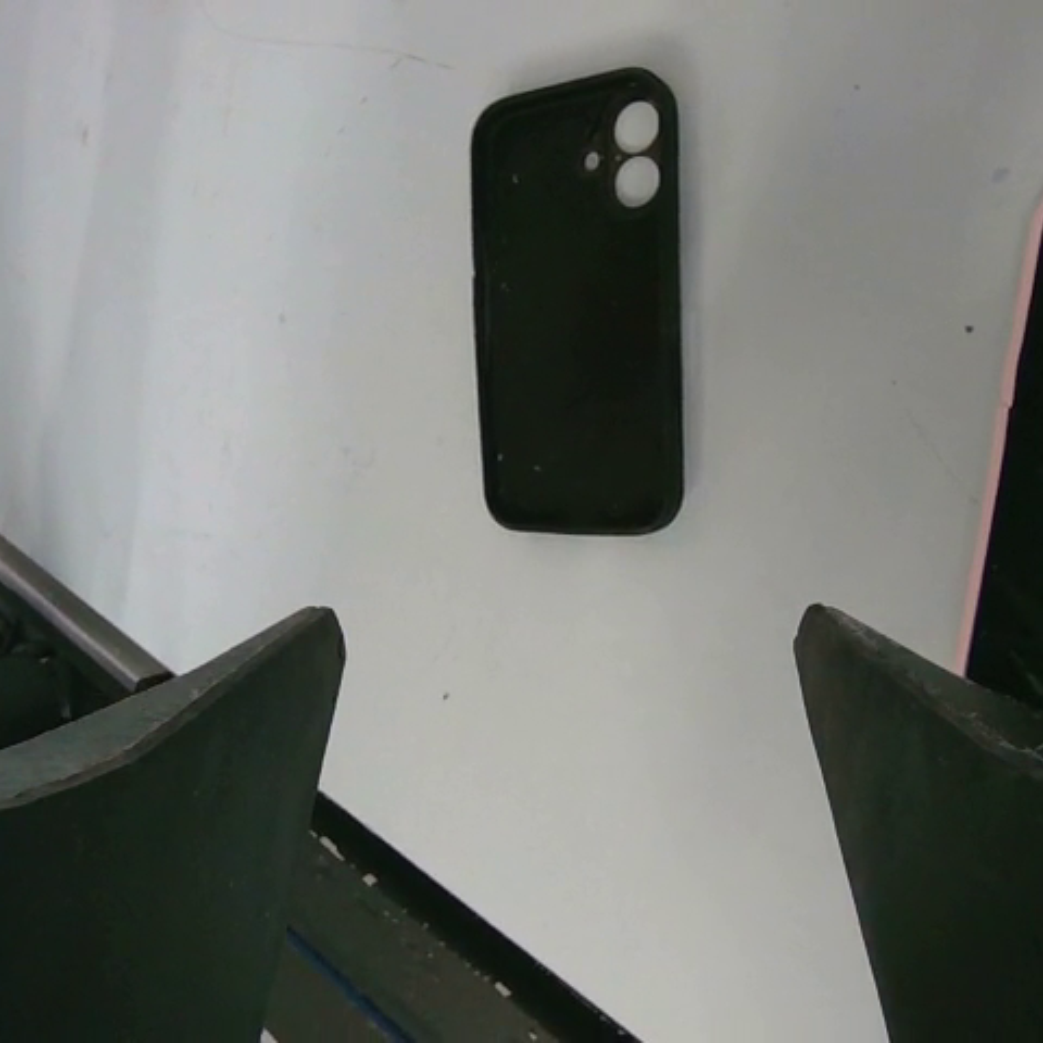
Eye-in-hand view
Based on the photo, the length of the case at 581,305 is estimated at 15 cm.
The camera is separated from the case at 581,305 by 30 cm.
